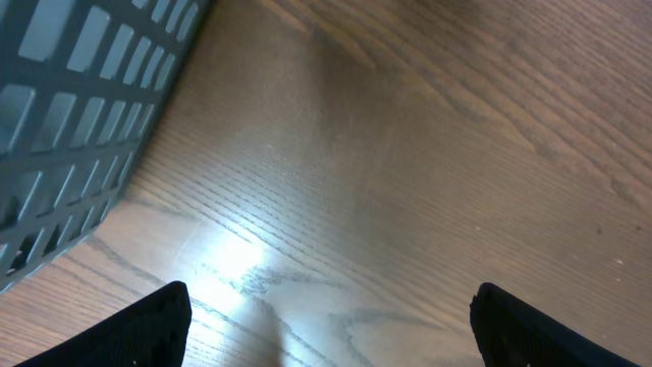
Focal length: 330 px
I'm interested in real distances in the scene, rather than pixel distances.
* **straight-line distance the point at [522, 344] to the point at [526, 346]:** 2 mm
* **the point at [497, 68] to the point at [522, 344] depth separation:** 213 mm
* **real distance the point at [592, 218] to the point at [517, 100]:** 134 mm
* **the point at [592, 218] distance to camera:** 304 mm
* **depth of the point at [517, 100]:** 287 mm
* **farther from viewpoint the point at [170, 180] vs the point at [526, 346]:** the point at [170, 180]
